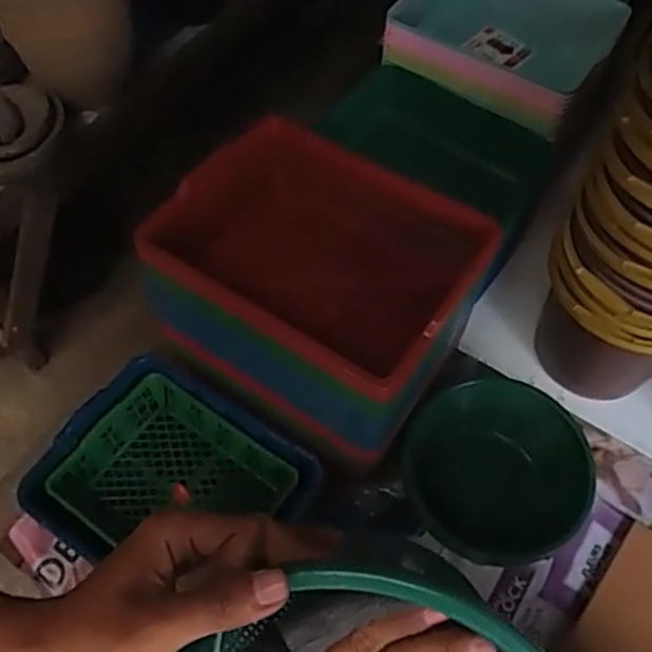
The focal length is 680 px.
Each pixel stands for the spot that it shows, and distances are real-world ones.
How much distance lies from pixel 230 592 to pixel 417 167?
39.53 inches

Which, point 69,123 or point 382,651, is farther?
point 69,123

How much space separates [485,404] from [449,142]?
18.24 inches

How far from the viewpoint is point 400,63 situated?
1.117 metres

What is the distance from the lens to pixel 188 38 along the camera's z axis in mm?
1464

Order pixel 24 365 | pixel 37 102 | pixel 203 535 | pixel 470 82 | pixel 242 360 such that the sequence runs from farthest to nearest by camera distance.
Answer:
1. pixel 24 365
2. pixel 37 102
3. pixel 470 82
4. pixel 242 360
5. pixel 203 535

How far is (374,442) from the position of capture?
0.862 meters

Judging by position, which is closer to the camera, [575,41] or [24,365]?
[575,41]

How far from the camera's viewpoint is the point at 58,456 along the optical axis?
0.922m

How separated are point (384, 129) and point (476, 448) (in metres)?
0.557

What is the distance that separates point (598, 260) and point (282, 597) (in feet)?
2.242

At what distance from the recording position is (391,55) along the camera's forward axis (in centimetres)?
111.1

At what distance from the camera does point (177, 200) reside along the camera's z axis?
0.856 metres

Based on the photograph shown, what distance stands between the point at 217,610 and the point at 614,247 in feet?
2.249

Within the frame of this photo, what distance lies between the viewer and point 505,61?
114.1cm

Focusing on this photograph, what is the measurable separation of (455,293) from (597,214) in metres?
0.201

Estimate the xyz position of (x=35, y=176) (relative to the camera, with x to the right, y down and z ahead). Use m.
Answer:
(-0.523, -0.269, 1.226)

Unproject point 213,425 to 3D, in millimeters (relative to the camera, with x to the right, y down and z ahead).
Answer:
(-166, 147, 1004)

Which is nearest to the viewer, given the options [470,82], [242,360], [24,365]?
[242,360]

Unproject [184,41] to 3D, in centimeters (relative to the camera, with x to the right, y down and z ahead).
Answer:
(-30.5, -61.0, 146.2)

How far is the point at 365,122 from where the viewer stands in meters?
1.169

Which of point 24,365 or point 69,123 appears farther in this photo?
point 24,365

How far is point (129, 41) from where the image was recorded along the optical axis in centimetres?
136.6
